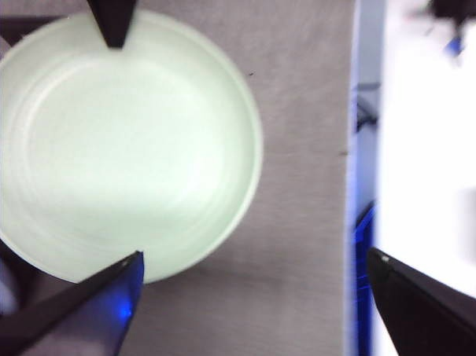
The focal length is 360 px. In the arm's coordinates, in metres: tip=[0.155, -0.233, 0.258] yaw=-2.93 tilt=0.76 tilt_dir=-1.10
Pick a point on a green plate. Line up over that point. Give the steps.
Green plate: at (124, 145)
Spot straight below the gripper: (316, 302)
Offset right in the image ≈ -0.109 m
Offset up in the image ≈ 0.095 m
Image right, in the arm's axes = (cos(yaw), sin(yaw)) = (cos(-2.93), sin(-2.93)) = (-0.978, -0.210)
Image up, in the arm's axes = (-sin(yaw), cos(yaw)) = (0.210, -0.978)
Move = offset right × image right + offset up × image up = -0.109 × (-0.978, -0.210) + 0.095 × (0.210, -0.978) = (0.127, -0.070) m
Goal = tip + move = (0.155, -0.233) + (0.127, -0.070) = (0.282, -0.303) m
Length of the move = √(0.127² + (-0.070)²) = 0.145 m
Lined up to begin with (within 0.02 m)? 0.145 ≥ 0.02, so no
